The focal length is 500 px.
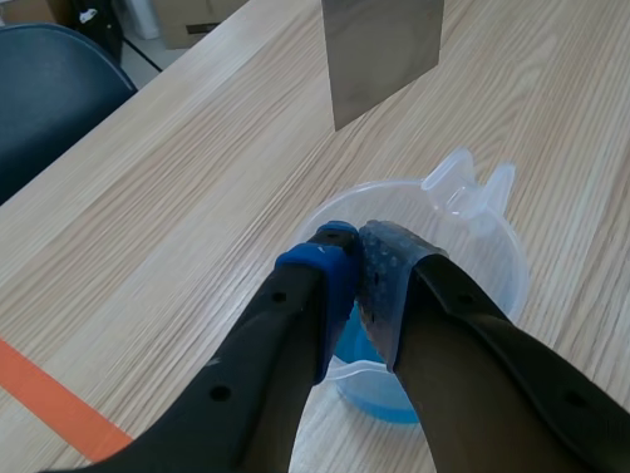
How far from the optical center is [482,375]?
0.073 meters

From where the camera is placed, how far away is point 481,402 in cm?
7.3

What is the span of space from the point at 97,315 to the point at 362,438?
0.181 meters

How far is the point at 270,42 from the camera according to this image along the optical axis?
1.605 ft

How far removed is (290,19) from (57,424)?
1.403 ft

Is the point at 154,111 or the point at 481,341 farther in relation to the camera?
the point at 154,111

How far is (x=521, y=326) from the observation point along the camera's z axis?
26.2cm

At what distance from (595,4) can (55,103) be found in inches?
19.76

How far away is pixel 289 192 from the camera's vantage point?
1.155ft

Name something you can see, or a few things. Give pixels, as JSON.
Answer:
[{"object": "beaker", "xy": [457, 208]}, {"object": "plate", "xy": [382, 21]}]

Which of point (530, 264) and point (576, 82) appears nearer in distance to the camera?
point (530, 264)

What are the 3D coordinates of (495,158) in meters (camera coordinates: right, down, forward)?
(0.125, -0.054, 0.344)

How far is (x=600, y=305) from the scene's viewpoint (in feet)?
0.863

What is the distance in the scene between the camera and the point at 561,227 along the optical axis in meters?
0.299

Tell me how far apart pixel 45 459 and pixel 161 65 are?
194.6cm

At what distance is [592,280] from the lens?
0.896 feet

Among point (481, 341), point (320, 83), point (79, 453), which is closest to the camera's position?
point (481, 341)

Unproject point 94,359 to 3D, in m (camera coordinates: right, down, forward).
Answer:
(-0.130, 0.072, 0.286)
